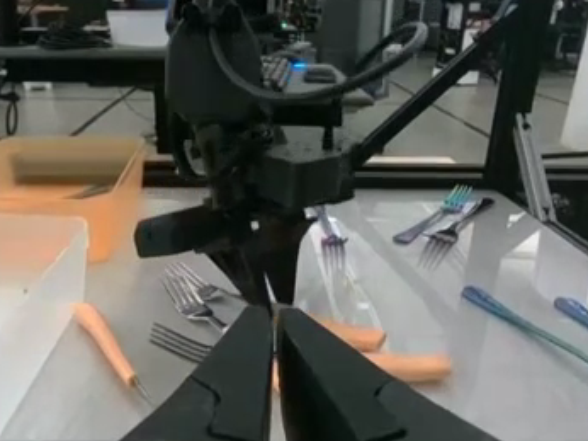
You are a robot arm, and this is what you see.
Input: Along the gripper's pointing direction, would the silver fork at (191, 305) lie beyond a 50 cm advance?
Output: Nope
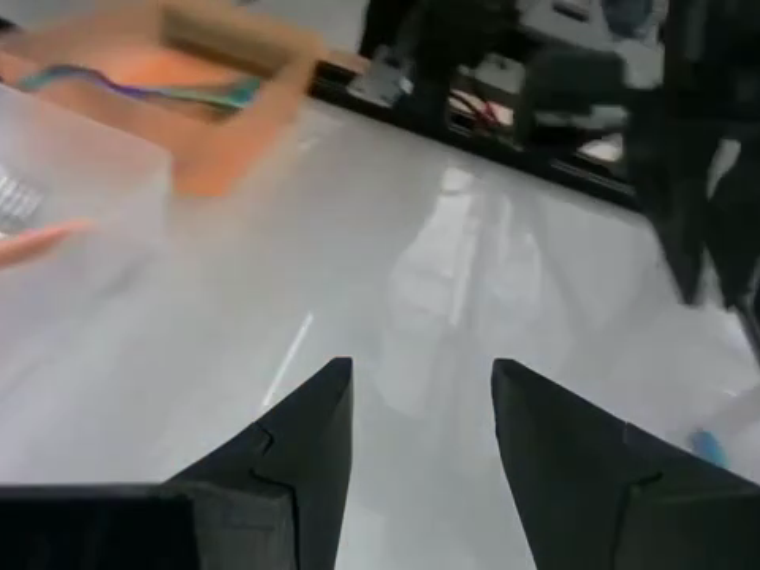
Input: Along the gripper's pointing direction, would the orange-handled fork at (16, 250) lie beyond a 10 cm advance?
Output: Yep
